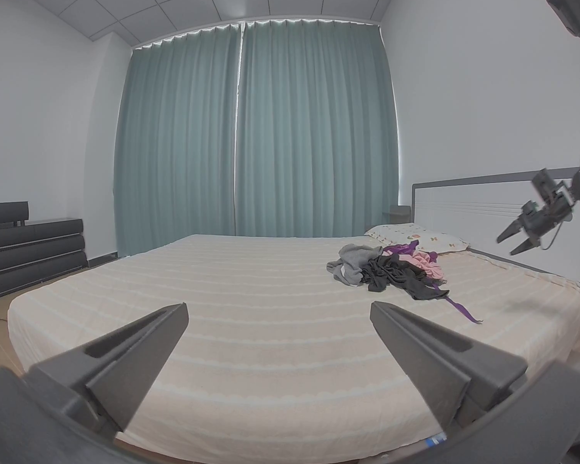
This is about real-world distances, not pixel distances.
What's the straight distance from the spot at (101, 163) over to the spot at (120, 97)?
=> Roughly 94cm.
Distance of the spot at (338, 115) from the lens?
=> Its depth is about 180cm.
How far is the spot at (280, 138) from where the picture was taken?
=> Estimated at 184cm.
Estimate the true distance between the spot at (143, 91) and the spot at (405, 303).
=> Close to 311cm.
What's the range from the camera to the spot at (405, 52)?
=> Roughly 131cm from the viewpoint.
